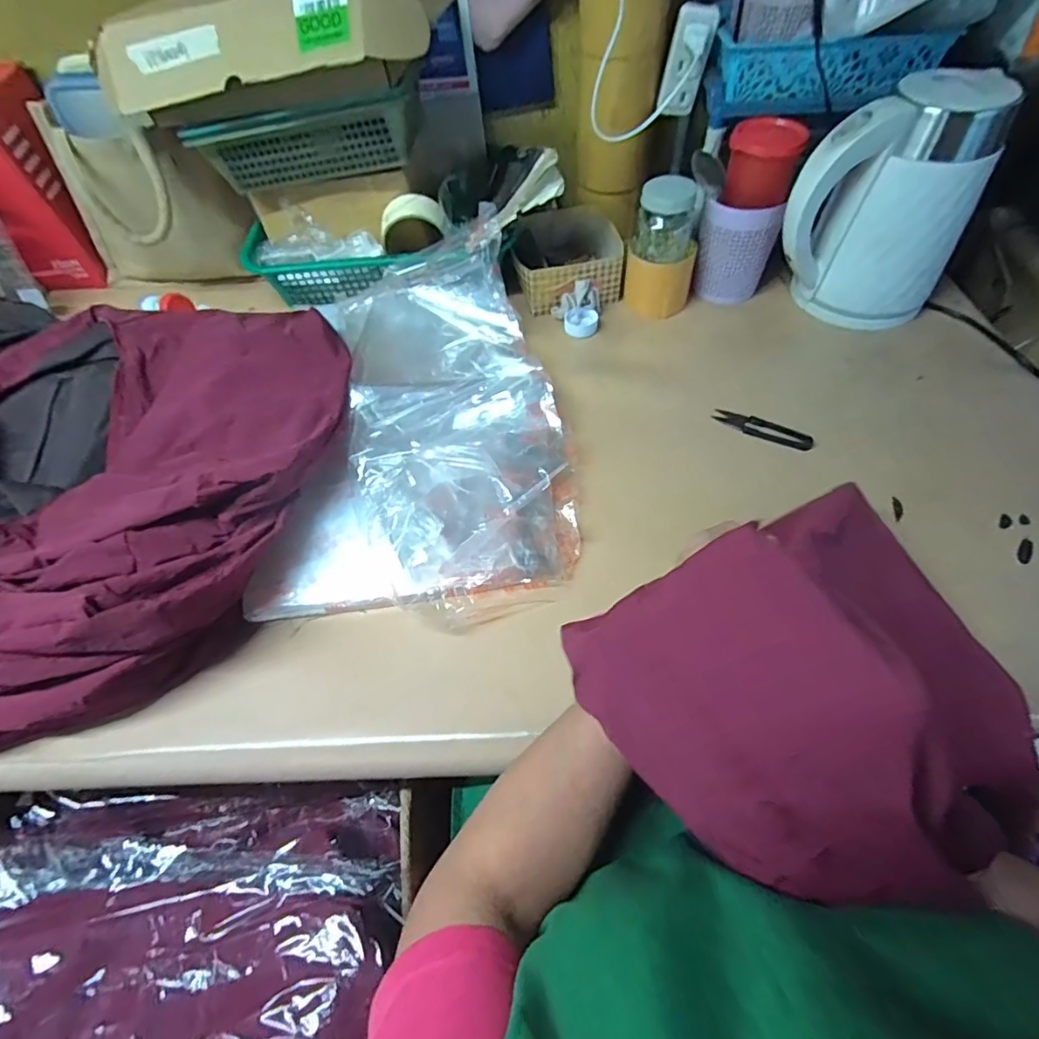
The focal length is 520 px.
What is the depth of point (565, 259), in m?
0.669
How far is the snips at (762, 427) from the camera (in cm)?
54.8
